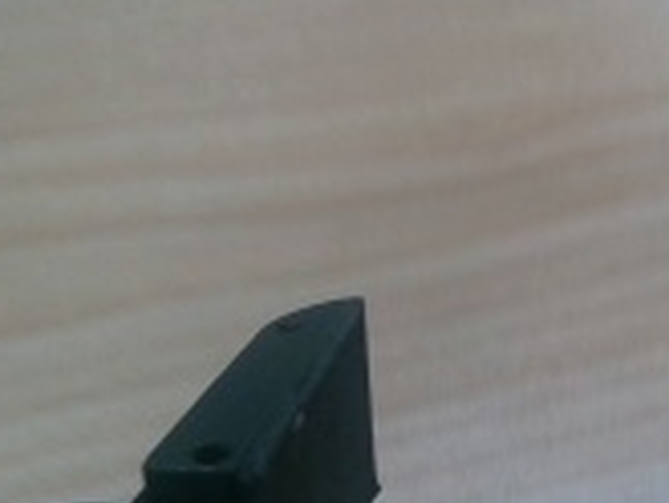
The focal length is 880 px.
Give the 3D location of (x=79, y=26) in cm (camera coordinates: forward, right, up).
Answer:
(19.8, -4.9, 4.5)

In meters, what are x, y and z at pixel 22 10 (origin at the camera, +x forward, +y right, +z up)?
(0.202, -0.061, 0.049)

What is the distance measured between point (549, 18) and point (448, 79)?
0.029 meters

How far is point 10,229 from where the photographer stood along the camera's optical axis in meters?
0.167

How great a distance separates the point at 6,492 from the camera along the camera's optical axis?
13.8 centimetres

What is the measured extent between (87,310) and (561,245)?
7.9cm

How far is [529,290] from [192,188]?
6.3cm

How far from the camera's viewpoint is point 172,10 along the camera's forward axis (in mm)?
198

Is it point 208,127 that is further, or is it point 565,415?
point 208,127

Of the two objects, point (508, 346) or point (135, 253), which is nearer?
point (508, 346)

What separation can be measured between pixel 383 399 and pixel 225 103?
72 mm

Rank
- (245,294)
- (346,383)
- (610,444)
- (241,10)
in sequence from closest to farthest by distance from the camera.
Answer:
(346,383) → (610,444) → (245,294) → (241,10)

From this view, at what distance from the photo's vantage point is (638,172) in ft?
0.521

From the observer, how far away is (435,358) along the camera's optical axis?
141 mm

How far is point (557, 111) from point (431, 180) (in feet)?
0.099

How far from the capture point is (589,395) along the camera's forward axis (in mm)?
133

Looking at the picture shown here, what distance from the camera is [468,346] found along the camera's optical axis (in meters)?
0.142

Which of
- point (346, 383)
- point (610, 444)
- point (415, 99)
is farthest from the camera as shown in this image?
point (415, 99)

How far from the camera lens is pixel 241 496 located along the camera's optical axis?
0.227 feet

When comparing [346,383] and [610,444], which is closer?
[346,383]

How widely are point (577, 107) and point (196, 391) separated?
0.292 ft

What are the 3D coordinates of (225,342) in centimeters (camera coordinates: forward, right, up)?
(14.8, -1.7, -1.5)

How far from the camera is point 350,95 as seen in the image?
0.179 m
